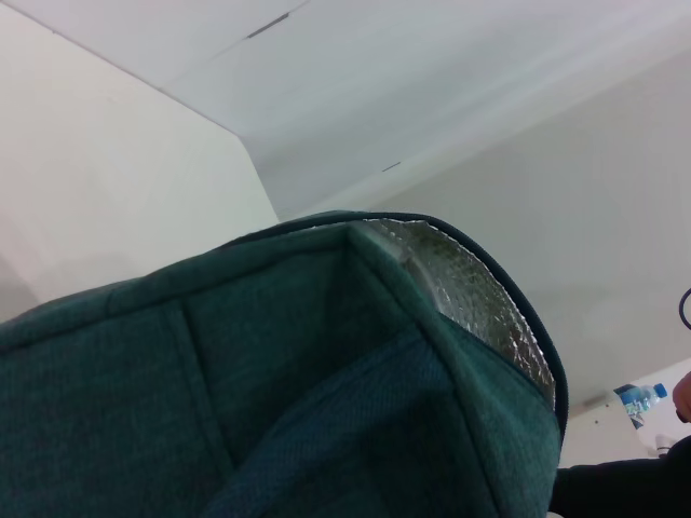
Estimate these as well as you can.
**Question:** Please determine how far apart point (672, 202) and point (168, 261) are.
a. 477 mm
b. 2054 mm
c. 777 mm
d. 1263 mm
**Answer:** d

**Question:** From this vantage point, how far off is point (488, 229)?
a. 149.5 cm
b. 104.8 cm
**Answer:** a

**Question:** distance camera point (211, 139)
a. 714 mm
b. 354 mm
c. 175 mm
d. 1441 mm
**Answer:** a

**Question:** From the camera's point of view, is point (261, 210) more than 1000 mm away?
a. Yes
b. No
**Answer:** b

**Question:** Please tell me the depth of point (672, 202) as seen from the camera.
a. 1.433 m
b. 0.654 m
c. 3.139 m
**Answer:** a

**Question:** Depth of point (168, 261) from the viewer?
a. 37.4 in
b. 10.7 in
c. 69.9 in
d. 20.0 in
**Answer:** d

